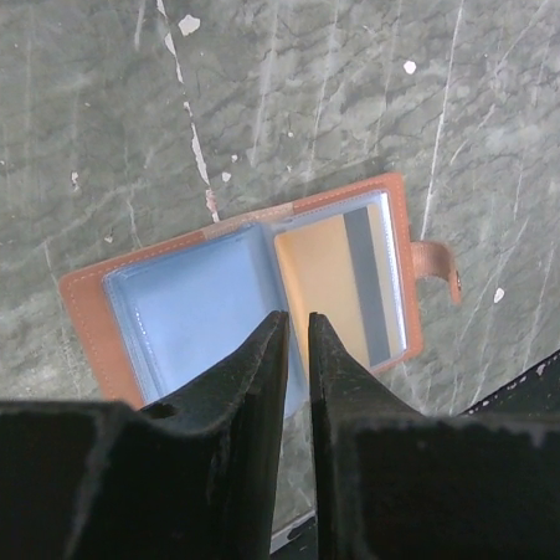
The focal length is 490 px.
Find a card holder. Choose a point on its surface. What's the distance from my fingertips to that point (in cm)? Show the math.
Where the fingertips would meet: pixel (322, 326), depth ≈ 14.9 cm
Card holder: pixel (160, 311), depth ≈ 19.6 cm
Forward = object depth − fingertip depth = 19.6 − 14.9 = 4.7 cm
Right of the fingertips ≈ -6.5 cm
Down from the fingertips ≈ 0.0 cm
Total distance = √(forward² + right² + down²) = √(4.7² + (-6.5)² + 0.0²) = 8.0 cm
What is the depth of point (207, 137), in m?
0.201
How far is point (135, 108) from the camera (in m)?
0.184
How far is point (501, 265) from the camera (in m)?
0.316
